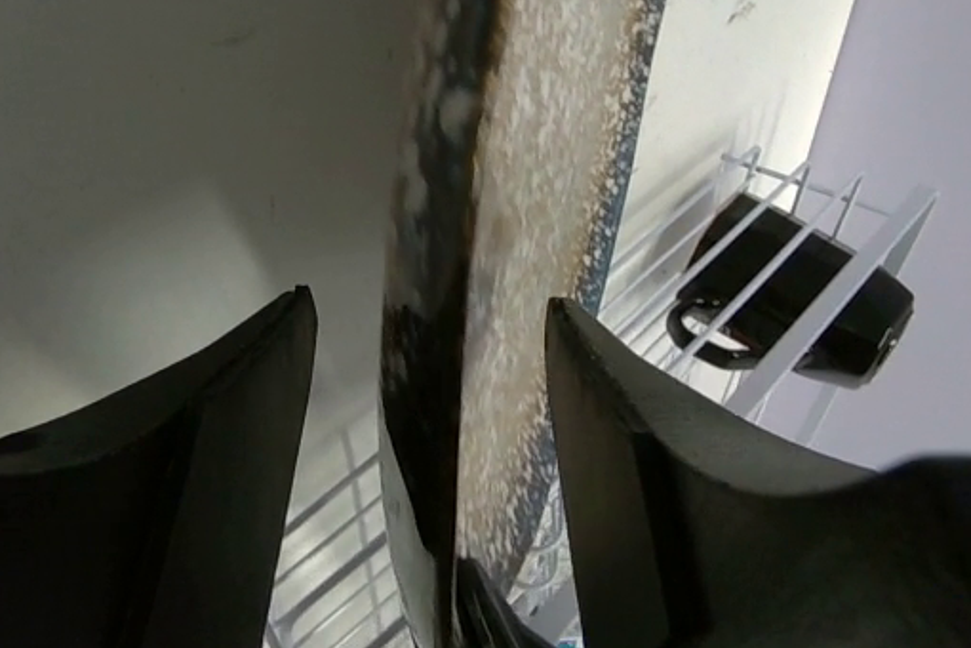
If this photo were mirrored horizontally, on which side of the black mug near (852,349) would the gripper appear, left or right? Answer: right
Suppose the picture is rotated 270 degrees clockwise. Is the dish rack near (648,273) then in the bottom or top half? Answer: top
